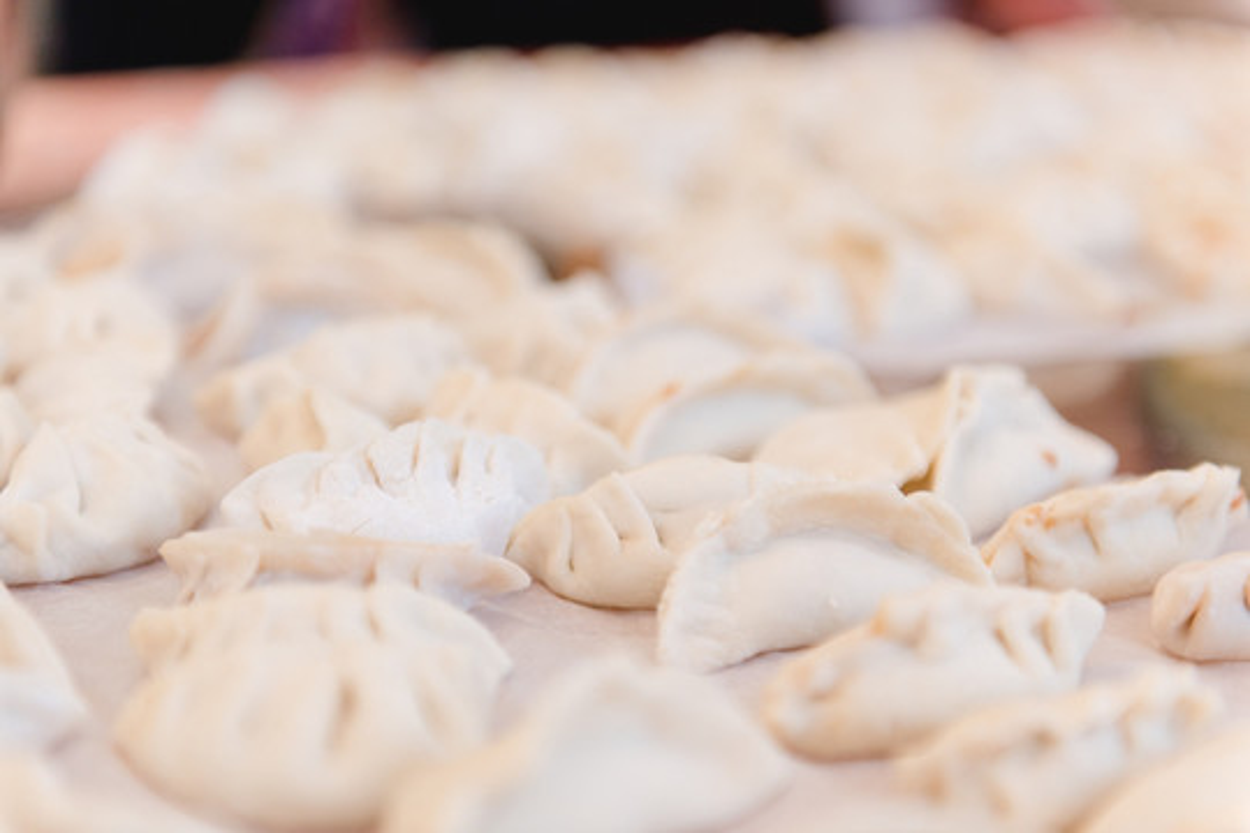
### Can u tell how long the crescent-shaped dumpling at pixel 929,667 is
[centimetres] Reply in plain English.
The real-world length of the crescent-shaped dumpling at pixel 929,667 comes to approximately 7.3 centimetres.

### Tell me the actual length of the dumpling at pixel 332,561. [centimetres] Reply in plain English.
The span of the dumpling at pixel 332,561 along its longest direction is 8.2 centimetres.

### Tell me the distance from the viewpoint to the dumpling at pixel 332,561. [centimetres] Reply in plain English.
The distance from the camera to the dumpling at pixel 332,561 is 49.4 centimetres.

